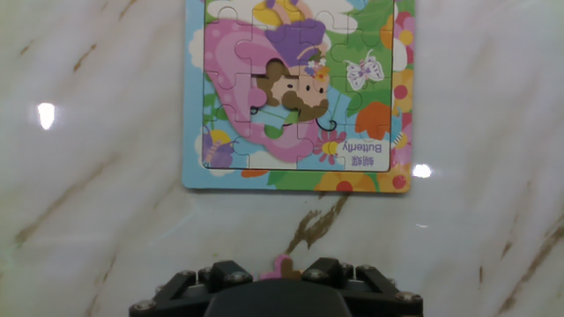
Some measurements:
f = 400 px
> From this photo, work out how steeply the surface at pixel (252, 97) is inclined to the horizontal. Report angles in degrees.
3 degrees
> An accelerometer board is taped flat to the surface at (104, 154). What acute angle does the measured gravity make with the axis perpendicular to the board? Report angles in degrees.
0 degrees
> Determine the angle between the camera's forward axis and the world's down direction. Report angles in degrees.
3 degrees
